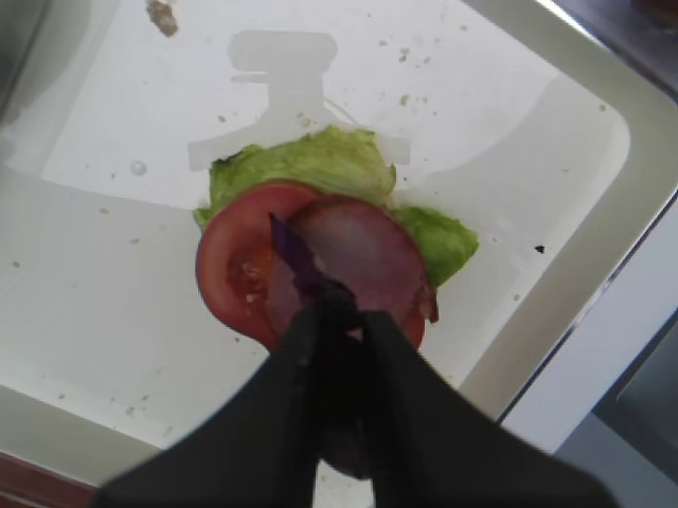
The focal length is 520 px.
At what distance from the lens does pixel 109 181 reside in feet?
0.664

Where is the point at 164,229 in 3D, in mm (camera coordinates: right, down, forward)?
(-71, 0, 210)

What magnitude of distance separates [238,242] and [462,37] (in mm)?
113

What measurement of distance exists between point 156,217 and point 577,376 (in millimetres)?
209

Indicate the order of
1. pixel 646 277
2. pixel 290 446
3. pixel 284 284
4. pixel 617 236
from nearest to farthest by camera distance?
pixel 290 446 < pixel 284 284 < pixel 617 236 < pixel 646 277

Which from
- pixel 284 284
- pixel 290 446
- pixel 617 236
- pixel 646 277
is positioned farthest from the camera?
pixel 646 277

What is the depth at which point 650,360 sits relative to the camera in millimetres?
300

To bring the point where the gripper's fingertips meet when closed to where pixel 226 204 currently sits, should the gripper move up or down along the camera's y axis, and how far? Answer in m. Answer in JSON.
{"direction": "up", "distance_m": 0.037}

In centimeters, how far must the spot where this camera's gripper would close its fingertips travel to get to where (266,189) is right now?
7.7

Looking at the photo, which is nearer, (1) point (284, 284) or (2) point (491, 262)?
(1) point (284, 284)

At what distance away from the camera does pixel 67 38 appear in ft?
0.608

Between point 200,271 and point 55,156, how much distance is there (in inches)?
2.84

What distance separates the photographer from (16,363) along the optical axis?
0.735ft

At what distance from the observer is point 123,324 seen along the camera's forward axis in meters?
0.222

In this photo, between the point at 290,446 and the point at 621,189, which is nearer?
the point at 290,446

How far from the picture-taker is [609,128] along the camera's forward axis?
213 mm

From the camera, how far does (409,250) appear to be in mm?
180

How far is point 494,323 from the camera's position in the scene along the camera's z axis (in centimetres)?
23.8

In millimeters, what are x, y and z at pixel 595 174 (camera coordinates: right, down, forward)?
(107, -23, 219)

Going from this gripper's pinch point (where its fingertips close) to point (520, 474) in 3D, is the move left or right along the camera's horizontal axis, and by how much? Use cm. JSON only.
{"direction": "right", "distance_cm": 1.9}

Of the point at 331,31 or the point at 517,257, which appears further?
the point at 517,257

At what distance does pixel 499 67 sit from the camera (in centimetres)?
20.1

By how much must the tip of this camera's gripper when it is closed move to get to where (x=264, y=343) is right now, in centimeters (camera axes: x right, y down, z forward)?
(-3.0, 1.6, 7.8)

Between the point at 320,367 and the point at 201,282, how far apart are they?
0.319ft

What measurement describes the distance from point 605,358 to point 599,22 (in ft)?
0.510

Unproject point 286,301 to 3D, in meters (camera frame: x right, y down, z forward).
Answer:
(-0.019, 0.025, 0.182)
